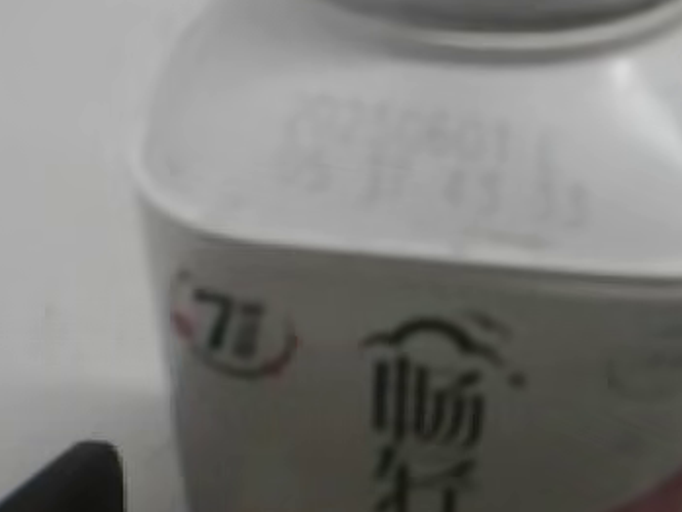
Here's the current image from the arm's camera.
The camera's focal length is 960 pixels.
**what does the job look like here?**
Checking or picking up a packaged drink

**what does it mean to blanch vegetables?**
Boil briefly, then chill in ice water

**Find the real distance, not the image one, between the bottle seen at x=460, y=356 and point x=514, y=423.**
My estimate is 8mm.

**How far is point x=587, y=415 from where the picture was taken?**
I'd say 76mm.

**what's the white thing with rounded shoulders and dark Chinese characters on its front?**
It looks like a white drink bottle.

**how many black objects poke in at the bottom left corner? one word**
One

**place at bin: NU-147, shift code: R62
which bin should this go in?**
NU-147

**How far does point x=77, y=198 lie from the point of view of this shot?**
The camera is 222mm from point x=77, y=198.

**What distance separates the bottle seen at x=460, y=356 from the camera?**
74mm or so.

